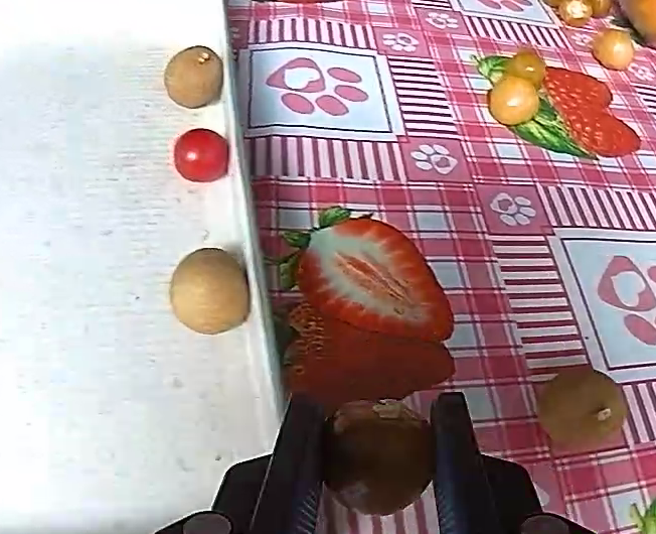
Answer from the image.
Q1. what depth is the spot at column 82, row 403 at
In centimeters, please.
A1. ~17.6 cm

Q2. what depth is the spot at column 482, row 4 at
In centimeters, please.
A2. ~36.3 cm

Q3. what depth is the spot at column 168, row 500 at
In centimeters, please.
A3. ~16.3 cm

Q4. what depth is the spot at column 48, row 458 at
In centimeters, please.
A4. ~16.4 cm

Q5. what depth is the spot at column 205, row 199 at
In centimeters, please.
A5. ~23.1 cm

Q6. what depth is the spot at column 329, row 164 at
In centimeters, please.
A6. ~25.5 cm

